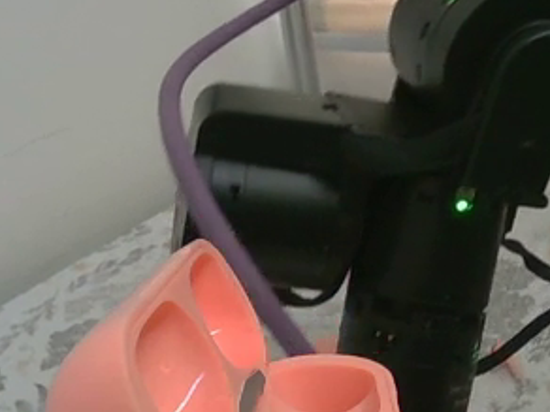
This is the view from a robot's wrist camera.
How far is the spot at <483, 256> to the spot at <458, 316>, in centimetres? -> 2.5 cm
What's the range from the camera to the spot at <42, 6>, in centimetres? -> 77.8 cm or so.
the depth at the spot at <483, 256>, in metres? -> Roughly 0.272 m.
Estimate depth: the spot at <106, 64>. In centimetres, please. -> Around 85.0 cm.
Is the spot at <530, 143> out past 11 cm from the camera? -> Yes
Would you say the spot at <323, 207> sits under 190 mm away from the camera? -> No
